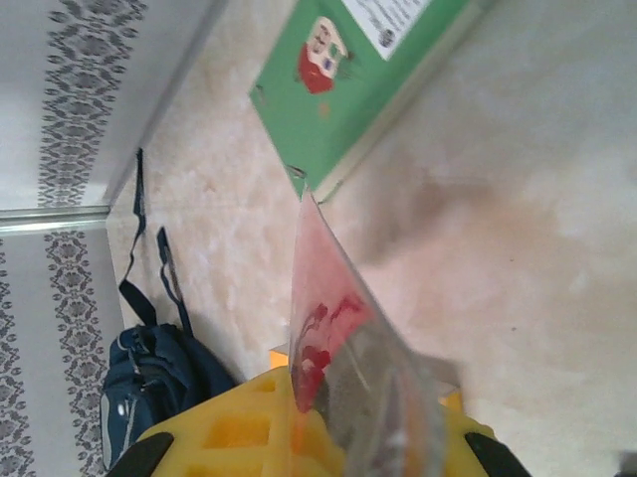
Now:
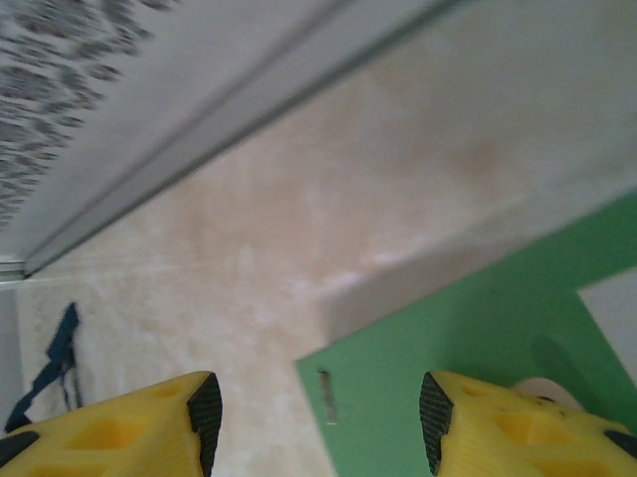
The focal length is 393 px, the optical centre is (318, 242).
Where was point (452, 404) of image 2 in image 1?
on the gripper
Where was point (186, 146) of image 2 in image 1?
[199, 34]
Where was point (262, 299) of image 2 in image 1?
[242, 95]
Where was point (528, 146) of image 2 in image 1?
out of view
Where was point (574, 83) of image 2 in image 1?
out of view
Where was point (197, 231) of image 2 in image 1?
[209, 80]
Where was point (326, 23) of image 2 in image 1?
out of view
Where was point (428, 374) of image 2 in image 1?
on the gripper
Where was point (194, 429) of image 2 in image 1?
on the gripper
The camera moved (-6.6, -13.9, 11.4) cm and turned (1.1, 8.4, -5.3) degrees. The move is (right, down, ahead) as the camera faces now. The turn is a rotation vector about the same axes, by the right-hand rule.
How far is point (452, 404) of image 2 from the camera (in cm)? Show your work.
In image 1: it moves with the camera, so can't triangulate
Depth: about 7.3 cm
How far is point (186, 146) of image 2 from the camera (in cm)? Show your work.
In image 1: (199, 34)
Lens distortion: small
Corrected for the turn = (199, 34) rotated by (-1.1, -8.4, 5.3) degrees = (155, 20)
Parallax in y = 20 - 146 = -126 px
Pixels from centre = 20 - 242 = -222 px
Depth = (focal length * move down - pixels from centre * move ahead) / parallax = (393 * (-13.9) - (-222) * 11.4) / (-126) = (-5462.7 - (-2530.8)) / (-126) = -2931.9 / (-126) = 23.3 cm
